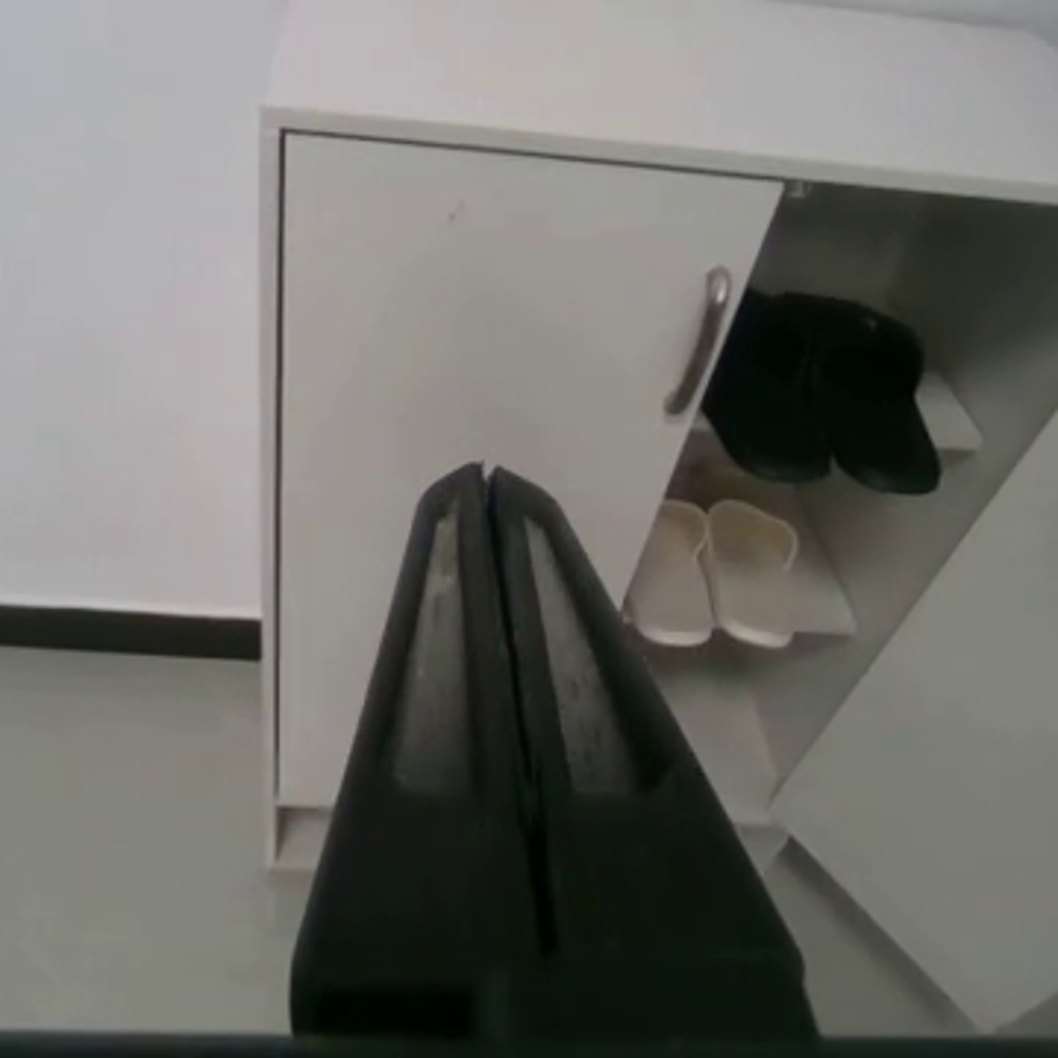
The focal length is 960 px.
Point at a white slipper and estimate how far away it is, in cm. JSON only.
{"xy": [753, 539], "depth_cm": 90.5}
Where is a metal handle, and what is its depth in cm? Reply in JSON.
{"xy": [683, 395], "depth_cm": 57.3}
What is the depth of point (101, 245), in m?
0.823
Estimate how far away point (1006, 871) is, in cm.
75.0
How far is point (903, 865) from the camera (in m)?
0.841
